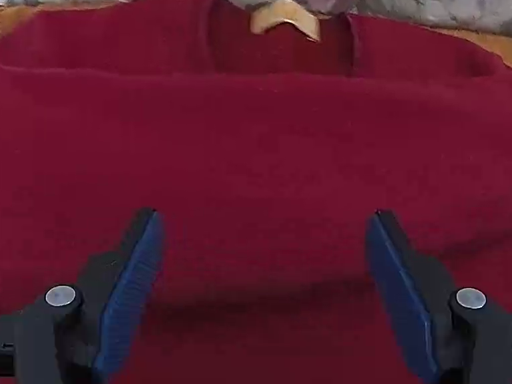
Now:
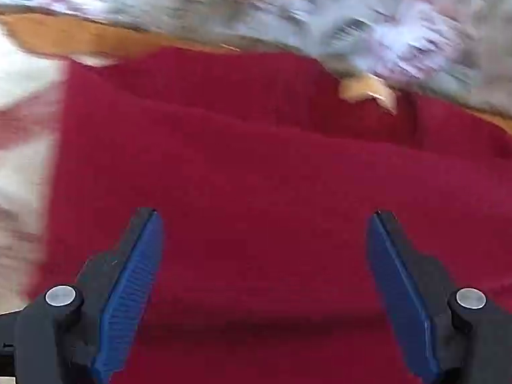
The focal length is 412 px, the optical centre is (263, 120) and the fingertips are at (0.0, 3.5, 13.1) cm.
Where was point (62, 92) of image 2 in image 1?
out of view
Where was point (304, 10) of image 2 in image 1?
out of view
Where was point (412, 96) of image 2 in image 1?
[347, 19]
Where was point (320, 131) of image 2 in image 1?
[224, 72]
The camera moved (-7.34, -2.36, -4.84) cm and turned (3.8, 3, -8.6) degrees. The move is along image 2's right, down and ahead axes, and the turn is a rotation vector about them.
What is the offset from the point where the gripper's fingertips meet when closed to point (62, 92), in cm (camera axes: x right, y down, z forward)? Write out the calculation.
Same point in image 1: out of view, so can't triangulate
Depth ≈ 22.1 cm
Right of the camera ≈ -11.8 cm
Down from the camera ≈ -1.6 cm
Offset = (right, down, depth) - fingertips = (-11.8, -1.6, 22.1) - (0.0, 3.5, 13.1) = (-11.8, -5.1, 9.0) cm
Would closing now pinch that exact spot? no
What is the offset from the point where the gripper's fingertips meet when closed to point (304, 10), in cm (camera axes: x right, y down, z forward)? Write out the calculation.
Same point in image 1: out of view, so can't triangulate
Depth ≈ 29.7 cm
Right of the camera ≈ 3.1 cm
Down from the camera ≈ -8.2 cm
Offset = (right, down, depth) - fingertips = (3.1, -8.2, 29.7) - (0.0, 3.5, 13.1) = (3.1, -11.7, 16.6) cm
Would closing now pinch that exact spot? no
